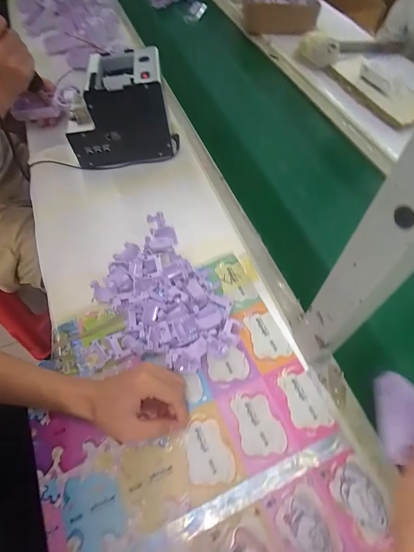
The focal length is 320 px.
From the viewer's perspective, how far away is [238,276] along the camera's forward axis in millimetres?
472

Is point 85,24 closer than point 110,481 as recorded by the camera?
No

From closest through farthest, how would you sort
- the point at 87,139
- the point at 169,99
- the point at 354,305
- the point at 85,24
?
the point at 354,305 → the point at 87,139 → the point at 169,99 → the point at 85,24

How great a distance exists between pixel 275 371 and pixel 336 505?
148 mm

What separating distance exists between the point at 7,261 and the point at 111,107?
16.52 inches

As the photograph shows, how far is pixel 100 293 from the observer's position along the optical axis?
463mm

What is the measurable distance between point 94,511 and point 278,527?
0.193m

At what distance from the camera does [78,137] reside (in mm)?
573

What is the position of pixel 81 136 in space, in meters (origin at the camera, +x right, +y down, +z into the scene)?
(-0.226, -0.251, 0.573)

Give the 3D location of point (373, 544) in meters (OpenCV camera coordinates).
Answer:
(0.167, 0.269, 0.319)

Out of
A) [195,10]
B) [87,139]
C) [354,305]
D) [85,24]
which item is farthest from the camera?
[195,10]

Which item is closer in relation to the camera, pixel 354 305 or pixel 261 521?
pixel 354 305

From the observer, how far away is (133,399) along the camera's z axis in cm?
33.8

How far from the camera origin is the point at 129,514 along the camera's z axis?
13.26 inches

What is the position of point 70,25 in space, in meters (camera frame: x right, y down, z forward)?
(-0.396, -0.727, 0.926)

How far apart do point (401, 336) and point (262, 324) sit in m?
0.336

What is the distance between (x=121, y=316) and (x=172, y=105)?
555 millimetres

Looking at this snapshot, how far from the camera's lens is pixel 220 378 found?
1.332 feet

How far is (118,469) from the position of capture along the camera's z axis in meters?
0.358

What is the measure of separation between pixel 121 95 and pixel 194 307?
37.2 centimetres

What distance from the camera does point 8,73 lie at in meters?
0.552

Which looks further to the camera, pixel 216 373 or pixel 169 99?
pixel 169 99

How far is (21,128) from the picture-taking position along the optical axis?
715 millimetres
